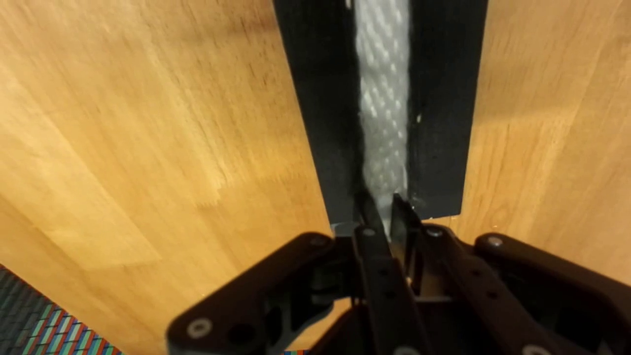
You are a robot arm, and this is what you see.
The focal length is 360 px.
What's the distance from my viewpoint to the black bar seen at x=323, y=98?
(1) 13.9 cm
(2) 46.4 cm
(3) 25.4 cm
1
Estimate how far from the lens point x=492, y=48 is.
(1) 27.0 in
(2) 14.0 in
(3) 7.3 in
3
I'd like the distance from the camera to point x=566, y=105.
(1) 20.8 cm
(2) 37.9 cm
1
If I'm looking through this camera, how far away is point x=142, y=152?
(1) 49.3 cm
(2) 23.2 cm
2
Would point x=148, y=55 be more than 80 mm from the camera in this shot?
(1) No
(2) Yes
2
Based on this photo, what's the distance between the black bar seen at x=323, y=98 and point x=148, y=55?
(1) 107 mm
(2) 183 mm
1
